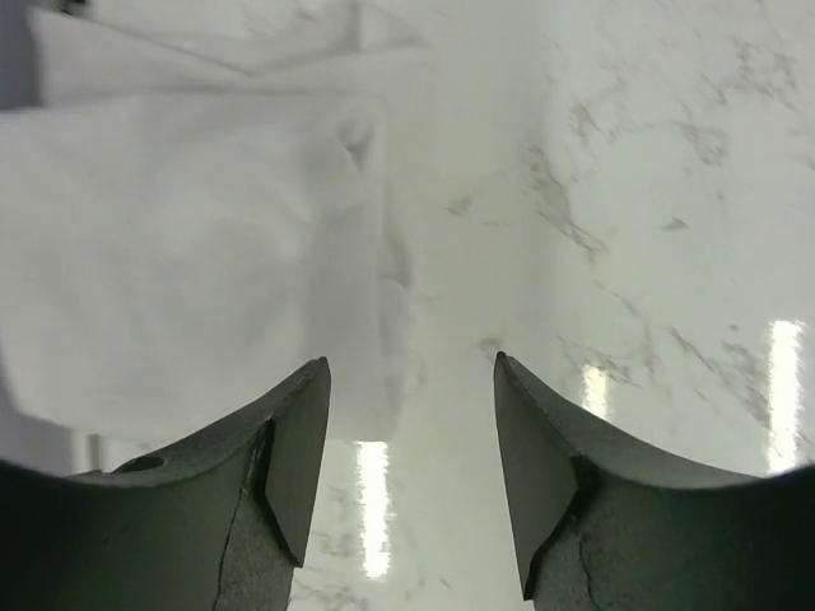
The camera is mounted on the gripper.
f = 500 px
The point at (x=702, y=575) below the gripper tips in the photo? Yes.
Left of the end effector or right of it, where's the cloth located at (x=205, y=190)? Left.
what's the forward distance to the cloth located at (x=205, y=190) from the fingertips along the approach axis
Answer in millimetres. 123 millimetres.
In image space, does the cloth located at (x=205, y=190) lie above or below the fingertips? Above.
